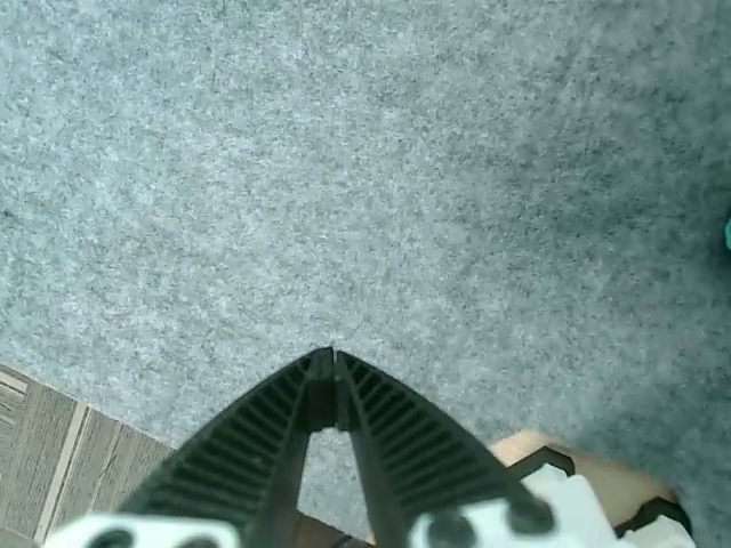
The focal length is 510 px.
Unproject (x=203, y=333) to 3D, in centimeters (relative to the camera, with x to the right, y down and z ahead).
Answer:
(-7.8, 2.9, 25.2)

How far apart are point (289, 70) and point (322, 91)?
17 millimetres

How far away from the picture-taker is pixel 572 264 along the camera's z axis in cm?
21.9

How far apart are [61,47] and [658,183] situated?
26.8 cm

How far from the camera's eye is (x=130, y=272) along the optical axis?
9.92 inches

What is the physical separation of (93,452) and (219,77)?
109.3 centimetres

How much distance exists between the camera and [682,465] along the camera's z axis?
0.748ft

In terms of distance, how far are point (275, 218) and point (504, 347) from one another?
11.8 cm

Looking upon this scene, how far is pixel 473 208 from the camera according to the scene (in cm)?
22.1

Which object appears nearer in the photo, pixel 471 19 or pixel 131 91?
pixel 471 19

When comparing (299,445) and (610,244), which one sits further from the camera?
(610,244)

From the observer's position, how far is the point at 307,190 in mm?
231

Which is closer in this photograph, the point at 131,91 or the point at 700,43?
the point at 700,43

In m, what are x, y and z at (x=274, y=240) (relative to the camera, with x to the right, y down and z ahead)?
(-0.041, -0.016, 0.238)

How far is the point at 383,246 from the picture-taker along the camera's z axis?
0.755 feet

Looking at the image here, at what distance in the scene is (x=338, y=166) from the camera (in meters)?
0.227

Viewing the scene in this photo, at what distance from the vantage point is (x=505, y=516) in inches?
2.95

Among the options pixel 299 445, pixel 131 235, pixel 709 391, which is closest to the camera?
pixel 299 445

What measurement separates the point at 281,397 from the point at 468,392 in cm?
14.6

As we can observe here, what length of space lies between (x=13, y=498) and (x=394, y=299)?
1296 mm

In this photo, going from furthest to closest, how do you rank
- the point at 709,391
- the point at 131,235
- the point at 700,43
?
the point at 131,235
the point at 709,391
the point at 700,43

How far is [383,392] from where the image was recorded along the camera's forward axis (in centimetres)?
11.0

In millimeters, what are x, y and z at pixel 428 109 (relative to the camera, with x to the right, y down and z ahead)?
(28, -69, 216)
